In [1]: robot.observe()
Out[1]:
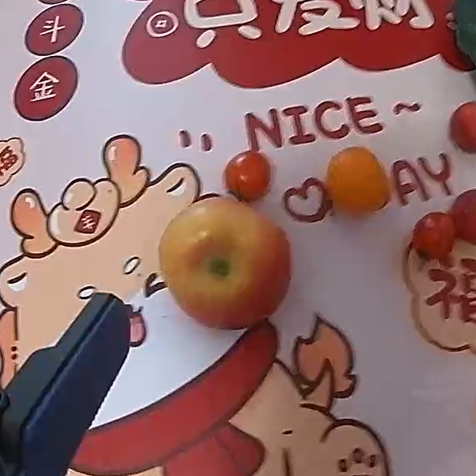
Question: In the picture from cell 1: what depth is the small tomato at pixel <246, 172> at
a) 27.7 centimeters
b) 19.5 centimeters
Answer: a) 27.7 centimeters

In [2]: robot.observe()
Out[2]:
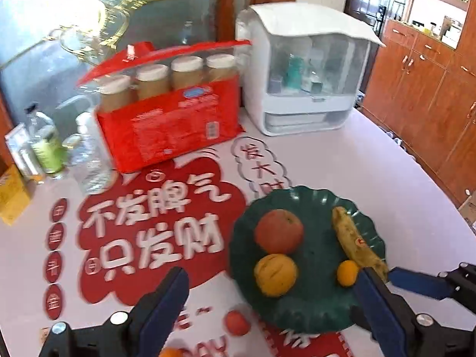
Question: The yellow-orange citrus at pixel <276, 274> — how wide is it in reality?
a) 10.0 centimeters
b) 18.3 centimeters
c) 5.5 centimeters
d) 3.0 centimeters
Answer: c) 5.5 centimeters

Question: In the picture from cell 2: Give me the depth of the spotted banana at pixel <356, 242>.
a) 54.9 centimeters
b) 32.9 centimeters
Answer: b) 32.9 centimeters

